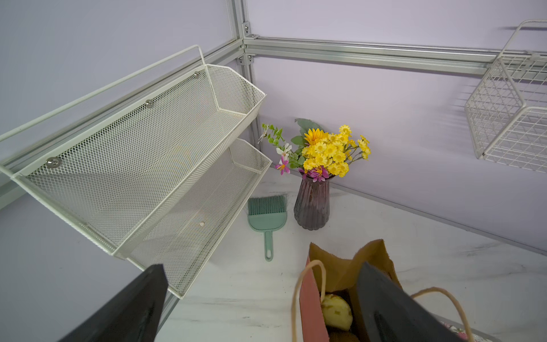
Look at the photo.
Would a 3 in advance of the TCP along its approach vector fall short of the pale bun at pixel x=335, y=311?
yes
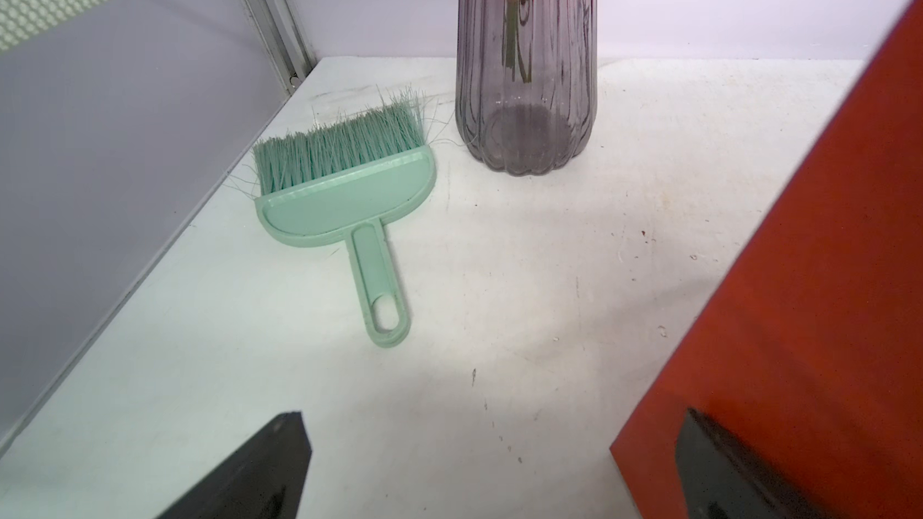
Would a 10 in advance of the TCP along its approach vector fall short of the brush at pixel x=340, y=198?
no
